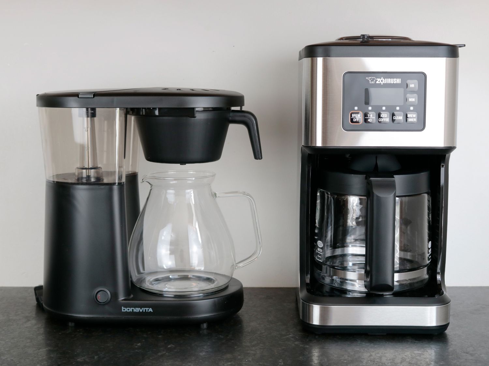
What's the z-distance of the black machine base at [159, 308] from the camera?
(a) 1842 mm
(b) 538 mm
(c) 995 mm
c
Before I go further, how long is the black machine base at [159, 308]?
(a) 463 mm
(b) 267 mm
b
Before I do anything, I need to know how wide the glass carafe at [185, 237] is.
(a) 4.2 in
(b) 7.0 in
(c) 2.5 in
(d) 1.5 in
b
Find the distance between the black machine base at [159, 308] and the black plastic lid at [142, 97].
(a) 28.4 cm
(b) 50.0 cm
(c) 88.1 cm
a
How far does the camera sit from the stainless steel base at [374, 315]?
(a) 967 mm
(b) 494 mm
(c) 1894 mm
a
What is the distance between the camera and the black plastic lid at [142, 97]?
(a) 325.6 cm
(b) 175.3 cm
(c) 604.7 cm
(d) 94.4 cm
d
